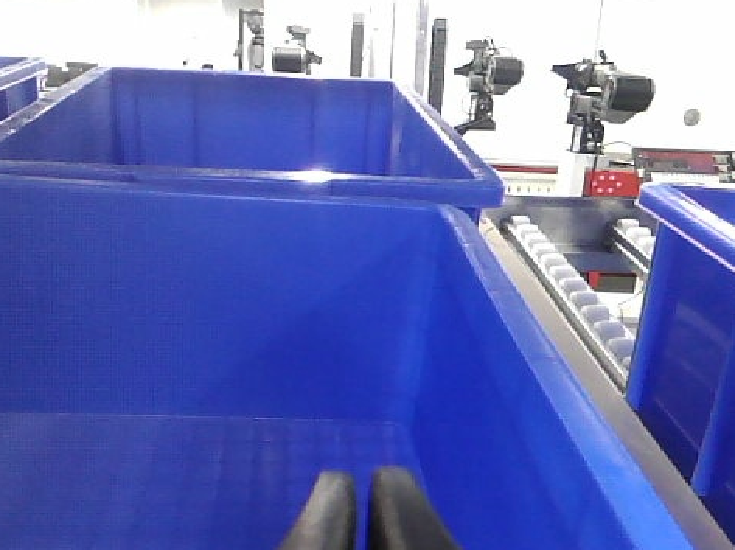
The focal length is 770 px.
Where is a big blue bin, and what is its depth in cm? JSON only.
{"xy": [252, 134], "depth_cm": 94.5}
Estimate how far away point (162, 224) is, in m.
0.464
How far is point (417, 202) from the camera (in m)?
0.480
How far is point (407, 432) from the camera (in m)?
0.523
